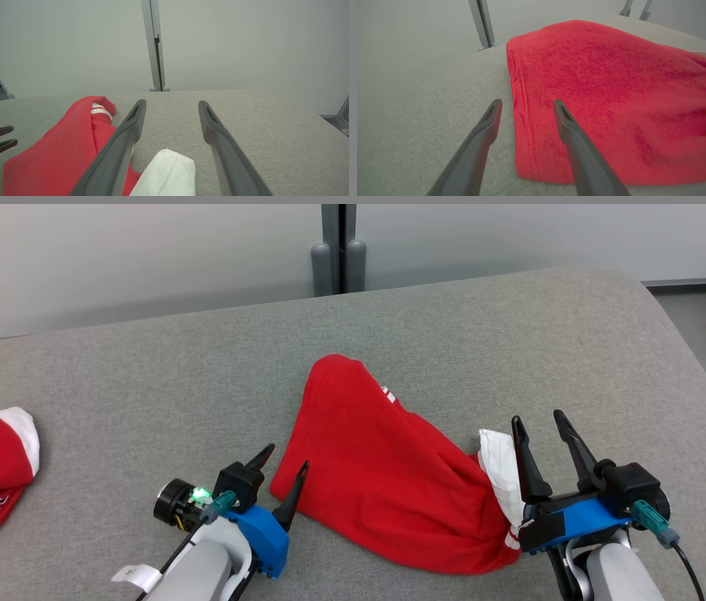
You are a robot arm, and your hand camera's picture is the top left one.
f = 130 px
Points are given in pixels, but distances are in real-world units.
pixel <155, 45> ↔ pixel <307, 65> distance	70.7 centimeters.
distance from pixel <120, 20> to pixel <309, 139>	69.8 centimeters.
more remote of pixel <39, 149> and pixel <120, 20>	Pixel <120, 20>.
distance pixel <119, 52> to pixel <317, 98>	103.0 centimeters.
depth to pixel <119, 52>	62.8 centimeters.
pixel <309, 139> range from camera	21.8 centimeters.
